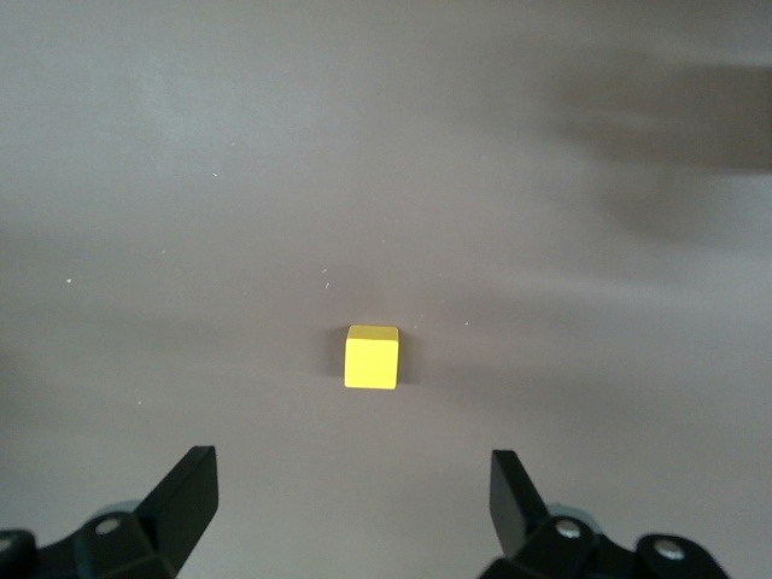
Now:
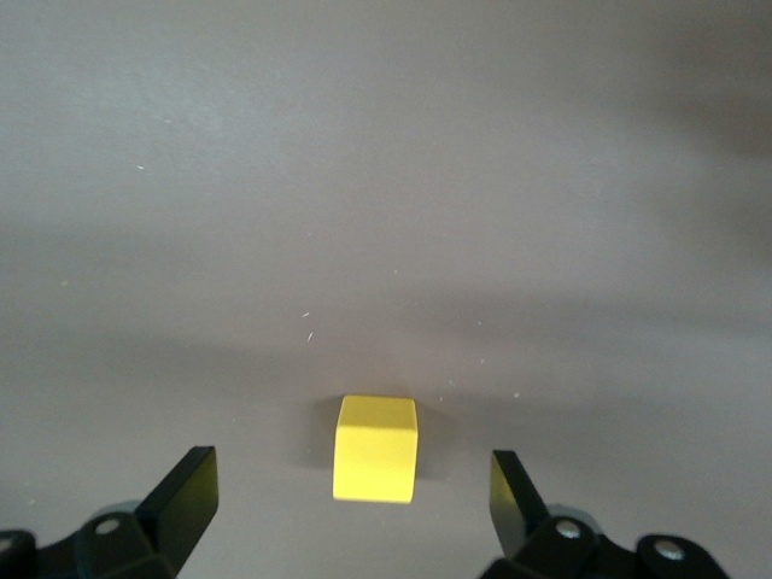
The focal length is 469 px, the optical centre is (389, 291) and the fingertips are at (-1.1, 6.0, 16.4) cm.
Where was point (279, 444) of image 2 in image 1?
[307, 360]
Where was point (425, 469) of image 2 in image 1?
[404, 374]
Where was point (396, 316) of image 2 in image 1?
[384, 271]
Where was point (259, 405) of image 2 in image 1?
[293, 333]
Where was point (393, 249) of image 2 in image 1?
[382, 226]
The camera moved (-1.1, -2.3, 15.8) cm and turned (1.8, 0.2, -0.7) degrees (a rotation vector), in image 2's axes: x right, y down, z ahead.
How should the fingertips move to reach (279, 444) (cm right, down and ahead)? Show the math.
Same point in image 1: (307, 360)
Lens distortion: small
Corrected for the turn = (307, 360) rotated by (-1.8, -0.2, 0.7) degrees = (304, 374)
Parallax in y = 374 − 444 = -70 px
Pixels from centre = 374 − 291 = 83 px
Depth = (focal length × move down − pixels from centre × move ahead) / parallax = (469 × (-2.3) − 83 × 15.8) / (-70) = (-1078.7 − 1311.4) / (-70) = -2390.1 / (-70) = 34.1 cm
Right of the camera = (x − centre x) × depth / focal length = (279 − 389) × 34.1 / 469 = -8.0 cm
Down from the camera = (y − centre y) × depth / focal length = (444 − 291) × 34.1 / 469 = 11.1 cm
Offset = (right, down, depth) − fingertips = (-8.0, 11.1, 34.1) − (-1.1, 6.0, 16.4) = (-6.9, 5.1, 17.7) cm
Between the fingers? no
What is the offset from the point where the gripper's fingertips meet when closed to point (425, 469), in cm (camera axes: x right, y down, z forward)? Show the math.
Same point in image 1: (404, 374)
Lens distortion: small
Corrected for the turn = (404, 374) rotated by (-1.8, -0.2, 0.7) degrees = (401, 389)
Parallax in y = 389 − 469 = -80 px
Pixels from centre = 389 − 291 = 98 px
Depth = (focal length × move down − pixels from centre × move ahead) / parallax = (469 × (-2.3) − 98 × 15.8) / (-80) = (-1078.7 − 1548.4) / (-80) = -2627.1 / (-80) = 32.8 cm
Right of the camera = (x − centre x) × depth / focal length = (425 − 389) × 32.8 / 469 = 2.5 cm
Down from the camera = (y − centre y) × depth / focal length = (469 − 291) × 32.8 / 469 = 12.4 cm
Offset = (right, down, depth) − fingertips = (2.5, 12.4, 32.8) − (-1.1, 6.0, 16.4) = (3.6, 6.4, 16.4) cm
Between the fingers? no
